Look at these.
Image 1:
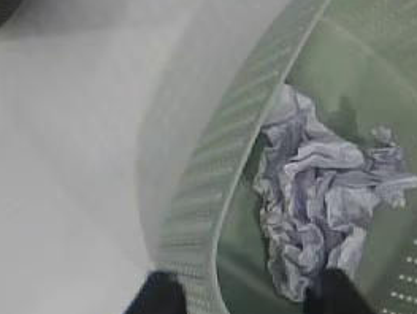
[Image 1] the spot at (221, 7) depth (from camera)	397 mm.
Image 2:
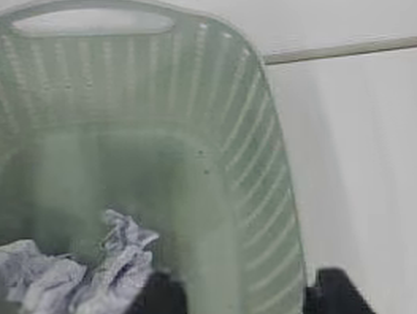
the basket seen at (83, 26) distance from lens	349 mm.
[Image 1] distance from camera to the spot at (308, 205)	366 mm.
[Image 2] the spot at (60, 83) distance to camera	384 mm.
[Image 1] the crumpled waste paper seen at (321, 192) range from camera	361 mm.
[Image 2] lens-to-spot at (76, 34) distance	352 mm.
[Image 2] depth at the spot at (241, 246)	390 mm.
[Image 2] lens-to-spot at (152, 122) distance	417 mm.
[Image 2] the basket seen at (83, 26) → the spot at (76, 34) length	5 mm.
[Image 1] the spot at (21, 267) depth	340 mm.
